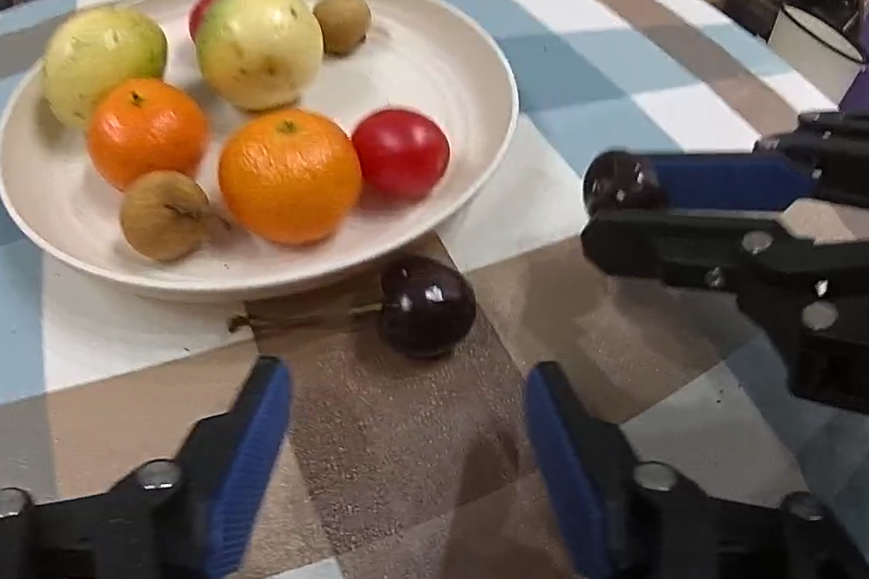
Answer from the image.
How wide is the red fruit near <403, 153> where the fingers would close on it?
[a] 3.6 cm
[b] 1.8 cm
a
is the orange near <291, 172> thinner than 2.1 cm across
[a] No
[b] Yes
a
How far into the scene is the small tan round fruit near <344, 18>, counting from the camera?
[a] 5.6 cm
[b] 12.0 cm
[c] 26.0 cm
c
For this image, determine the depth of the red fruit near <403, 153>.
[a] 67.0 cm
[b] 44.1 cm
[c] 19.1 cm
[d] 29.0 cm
c
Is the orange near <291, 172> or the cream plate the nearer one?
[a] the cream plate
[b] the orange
b
